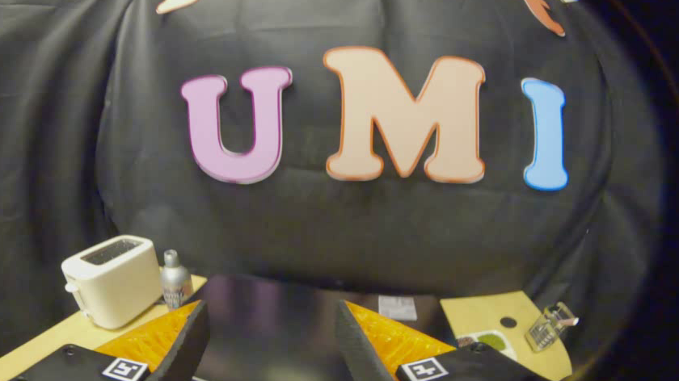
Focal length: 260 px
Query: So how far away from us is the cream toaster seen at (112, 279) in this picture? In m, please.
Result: It's roughly 0.292 m from the lens.
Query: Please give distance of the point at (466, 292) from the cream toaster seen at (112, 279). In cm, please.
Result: The distance is about 80.9 cm.
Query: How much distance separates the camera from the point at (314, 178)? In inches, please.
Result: Depth: 25.3 in.
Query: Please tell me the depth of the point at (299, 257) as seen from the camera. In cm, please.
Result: It's roughly 69.2 cm from the lens.
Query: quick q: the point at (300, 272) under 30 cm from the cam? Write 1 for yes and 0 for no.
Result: 0
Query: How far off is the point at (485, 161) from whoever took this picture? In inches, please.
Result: Estimated at 24.0 in.
